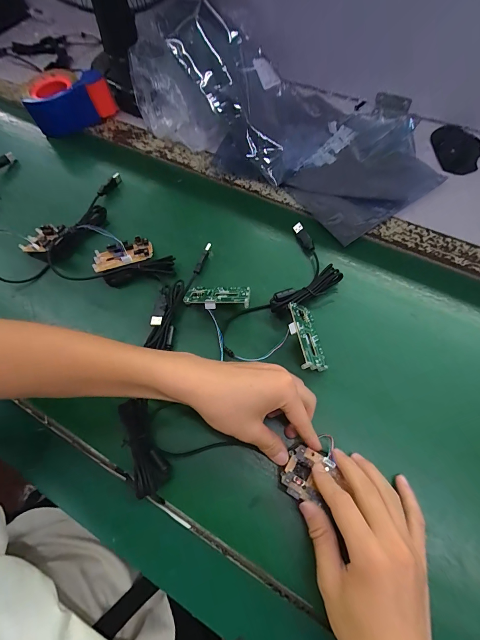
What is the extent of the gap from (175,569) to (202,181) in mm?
509

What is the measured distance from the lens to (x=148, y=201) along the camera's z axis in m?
0.523

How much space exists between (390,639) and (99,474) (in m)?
0.287

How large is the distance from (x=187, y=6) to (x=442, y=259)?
0.515 metres

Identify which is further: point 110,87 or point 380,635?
point 110,87

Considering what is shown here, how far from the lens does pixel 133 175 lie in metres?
0.552

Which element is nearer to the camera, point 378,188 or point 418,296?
point 418,296

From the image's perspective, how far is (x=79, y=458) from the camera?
347 mm

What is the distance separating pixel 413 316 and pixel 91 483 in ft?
1.351

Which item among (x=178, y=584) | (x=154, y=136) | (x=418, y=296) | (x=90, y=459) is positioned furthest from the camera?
(x=154, y=136)

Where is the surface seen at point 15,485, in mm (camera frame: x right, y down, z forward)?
(-541, 399, 772)

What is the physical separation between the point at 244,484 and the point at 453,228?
479 mm

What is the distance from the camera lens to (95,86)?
0.591m

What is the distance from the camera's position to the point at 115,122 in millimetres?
612

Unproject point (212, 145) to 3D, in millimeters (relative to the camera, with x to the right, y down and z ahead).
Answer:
(-46, -296, 543)

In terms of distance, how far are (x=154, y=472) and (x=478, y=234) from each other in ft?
1.872

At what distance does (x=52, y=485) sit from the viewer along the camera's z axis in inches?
13.13

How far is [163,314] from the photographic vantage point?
382mm

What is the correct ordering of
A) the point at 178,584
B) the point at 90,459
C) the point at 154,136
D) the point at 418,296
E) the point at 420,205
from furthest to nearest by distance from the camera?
1. the point at 154,136
2. the point at 420,205
3. the point at 418,296
4. the point at 90,459
5. the point at 178,584

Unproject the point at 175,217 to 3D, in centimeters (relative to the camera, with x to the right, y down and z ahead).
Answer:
(-10.5, -16.8, 52.4)

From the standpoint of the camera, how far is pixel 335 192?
486 millimetres

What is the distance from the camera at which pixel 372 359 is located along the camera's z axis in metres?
0.372

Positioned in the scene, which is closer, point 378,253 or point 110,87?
point 378,253
